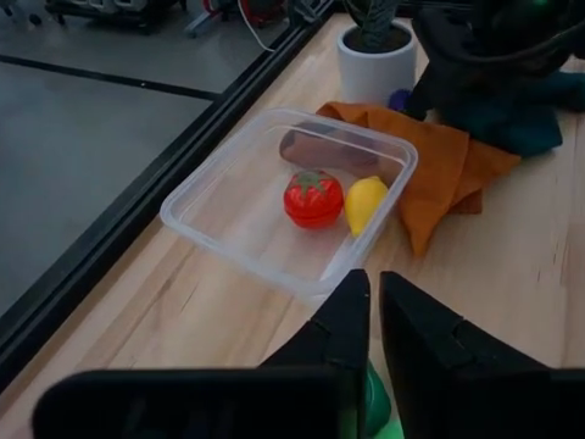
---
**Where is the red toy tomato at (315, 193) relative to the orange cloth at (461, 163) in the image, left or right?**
Left.

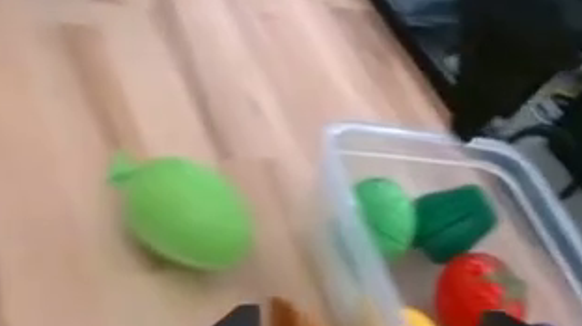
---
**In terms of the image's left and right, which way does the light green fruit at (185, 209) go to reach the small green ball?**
Right.

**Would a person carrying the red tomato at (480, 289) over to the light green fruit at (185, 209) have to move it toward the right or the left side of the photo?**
Left.

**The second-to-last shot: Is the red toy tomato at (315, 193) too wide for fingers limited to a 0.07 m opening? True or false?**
False.

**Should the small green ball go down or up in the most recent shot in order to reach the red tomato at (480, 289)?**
Down.

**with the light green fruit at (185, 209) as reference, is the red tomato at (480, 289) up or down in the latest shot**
Down.

